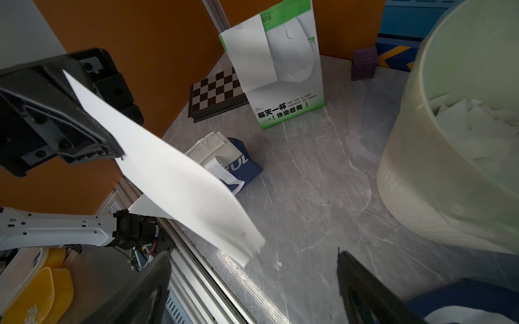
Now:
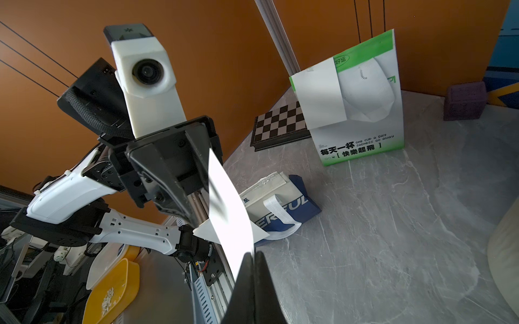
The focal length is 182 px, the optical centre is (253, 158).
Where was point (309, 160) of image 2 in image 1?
[249, 125]
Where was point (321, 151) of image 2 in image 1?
[258, 115]
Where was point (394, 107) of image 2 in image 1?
[315, 67]
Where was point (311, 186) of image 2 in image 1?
[252, 150]
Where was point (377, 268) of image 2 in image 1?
[308, 206]
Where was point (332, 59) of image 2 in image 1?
[259, 16]
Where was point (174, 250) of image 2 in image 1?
[112, 239]
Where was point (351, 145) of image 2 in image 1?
[283, 106]
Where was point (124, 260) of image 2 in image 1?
[45, 270]
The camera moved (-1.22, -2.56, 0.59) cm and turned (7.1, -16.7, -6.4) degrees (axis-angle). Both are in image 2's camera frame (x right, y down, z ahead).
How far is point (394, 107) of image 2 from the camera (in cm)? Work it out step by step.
In image 1: (315, 67)
Lens distortion: small, but non-square pixels can throw off triangulation
Estimated depth ≈ 38.7 cm
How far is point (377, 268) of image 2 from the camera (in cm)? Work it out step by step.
In image 1: (308, 206)
Lens distortion: small, but non-square pixels can throw off triangulation
Estimated depth ≈ 37.7 cm
